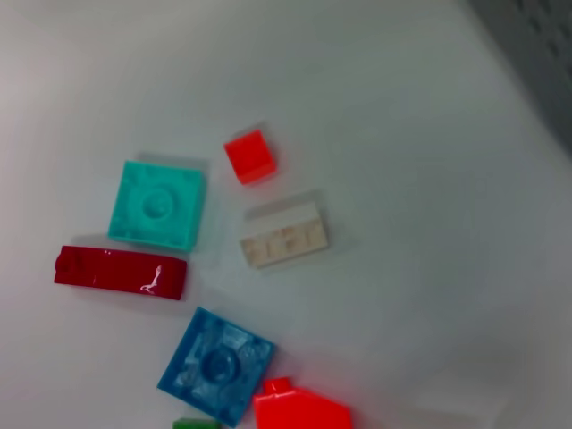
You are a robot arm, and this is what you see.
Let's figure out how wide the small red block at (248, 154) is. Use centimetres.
1.6 cm
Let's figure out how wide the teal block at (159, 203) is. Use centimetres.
3.2 cm
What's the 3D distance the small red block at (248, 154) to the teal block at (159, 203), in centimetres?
4.0 cm
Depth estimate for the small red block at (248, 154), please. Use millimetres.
209 mm
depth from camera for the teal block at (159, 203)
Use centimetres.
21.0 cm
